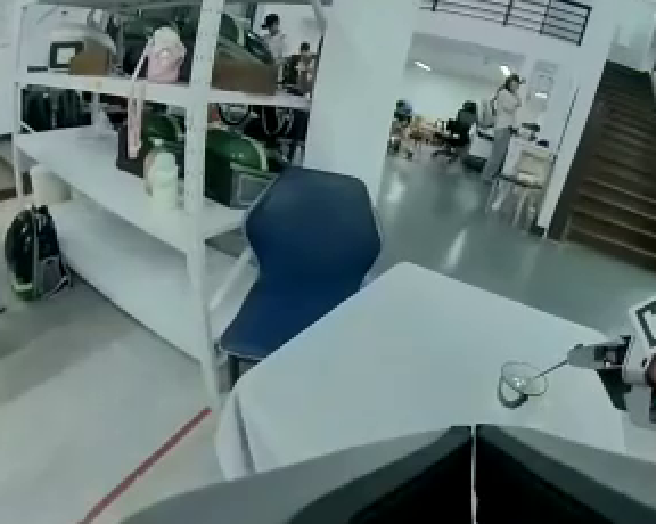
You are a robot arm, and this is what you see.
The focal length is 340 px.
Query: How much farther than the spot at pixel (438,329) is the spot at pixel (197,479) from the camera in centimeters? No need to be exact.
Result: 36 cm
Query: How far away does the spot at pixel (274,112) sit from the point where this was shot in centimeters? No need to be exact.
Result: 161 cm
Query: Relative to the camera, is the spot at pixel (256,260) nearer than the spot at (515,388)?
Result: nope
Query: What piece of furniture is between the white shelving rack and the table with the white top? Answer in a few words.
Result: a chair
Query: Judging from the image, how far is the spot at (515,388) from the spot at pixel (197,479) in centimeters? No need to be exact.
Result: 110 cm
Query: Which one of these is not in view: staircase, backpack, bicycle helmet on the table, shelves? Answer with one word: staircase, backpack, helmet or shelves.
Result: helmet
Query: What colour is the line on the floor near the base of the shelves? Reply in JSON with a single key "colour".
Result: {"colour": "red"}
